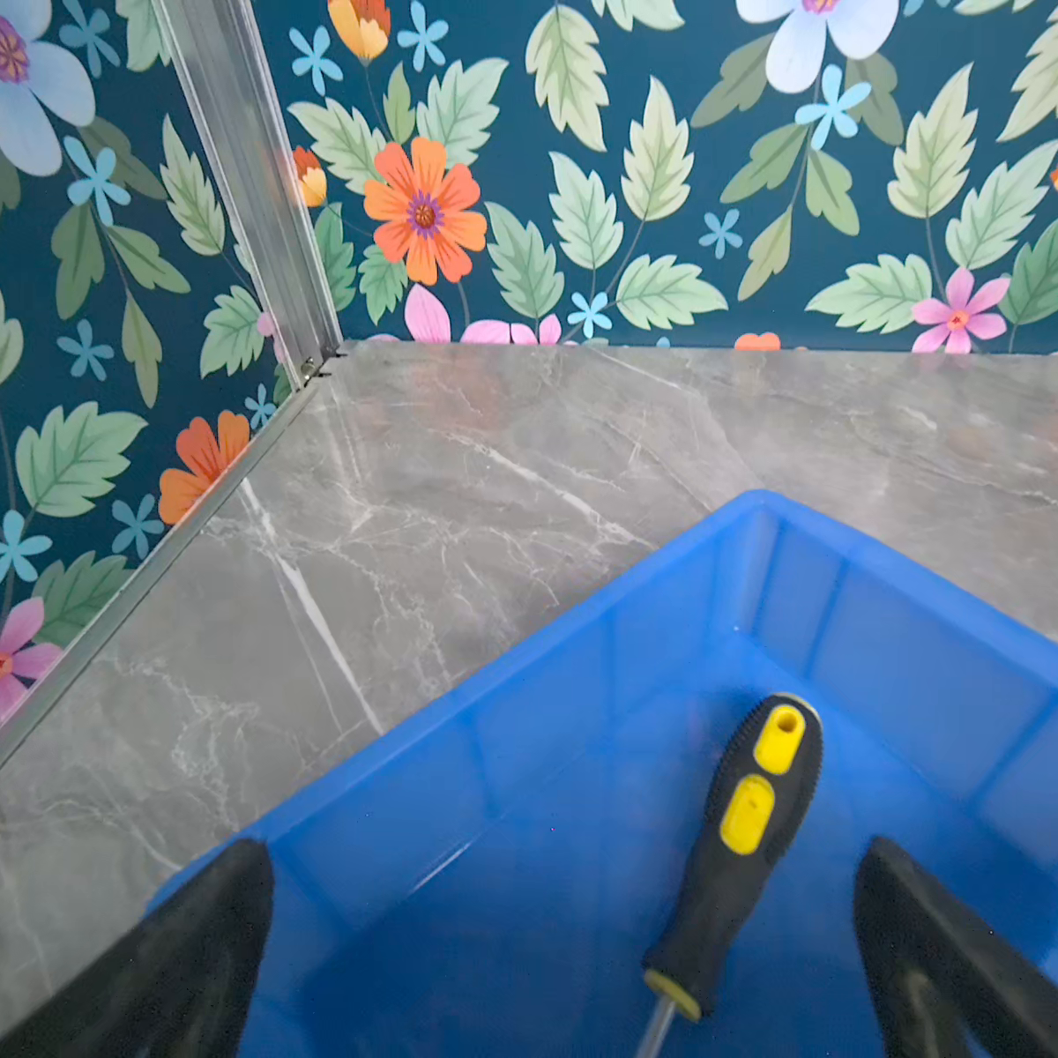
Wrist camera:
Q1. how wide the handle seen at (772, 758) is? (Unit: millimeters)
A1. 20

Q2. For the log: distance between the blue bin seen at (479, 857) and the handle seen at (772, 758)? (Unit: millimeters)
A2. 90

